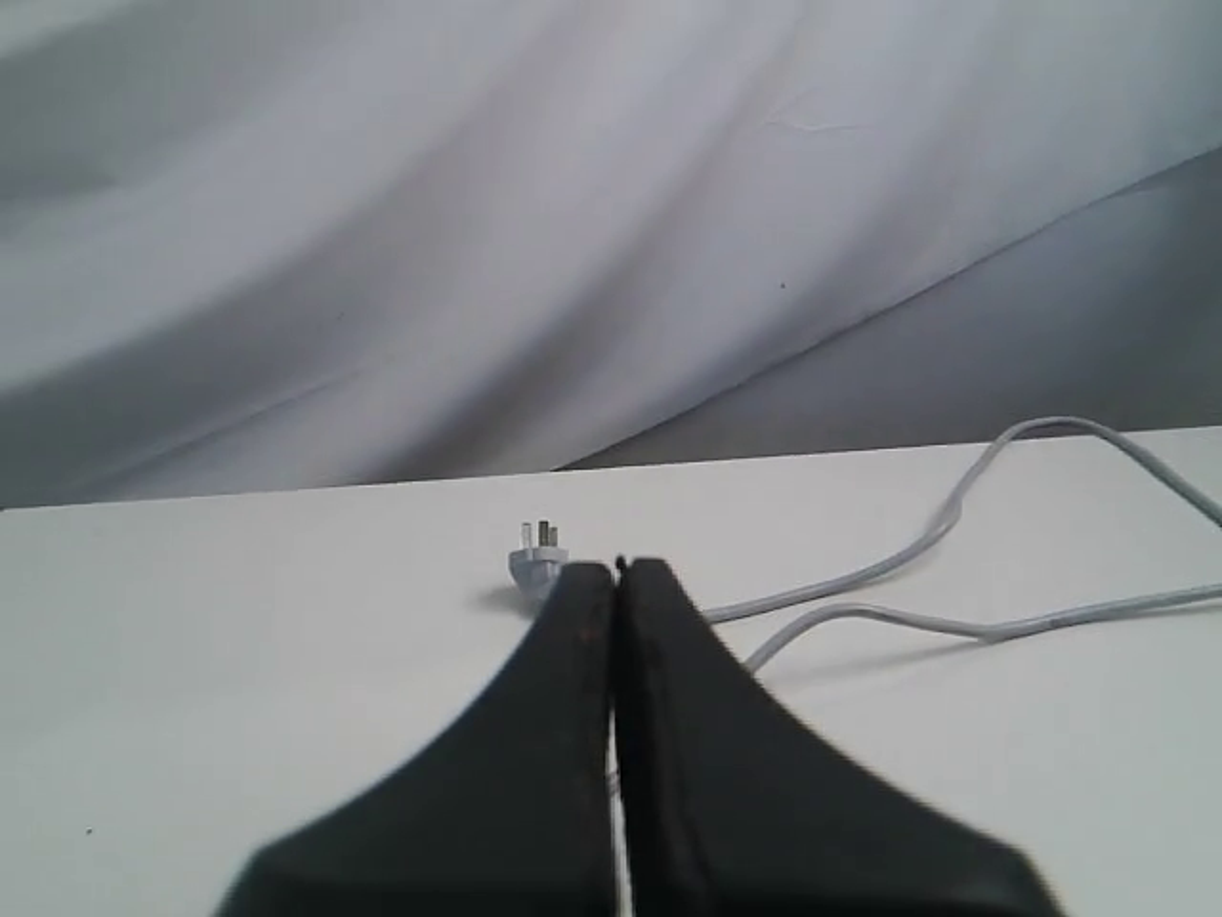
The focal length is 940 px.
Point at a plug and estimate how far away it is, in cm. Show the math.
Pixel: (537, 560)
Opposite edges: (518, 588), (553, 528)
Apparent size = sqrt((553 - 518)^2 + (588 - 528)^2) = 69 px
Actual size: about 4.0 cm
Depth = focal length * actual size / apparent size = 940 * 4.0 / 69 = 54.5 cm
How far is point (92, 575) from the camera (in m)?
0.624
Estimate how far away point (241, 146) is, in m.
0.831
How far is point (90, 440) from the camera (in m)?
0.881
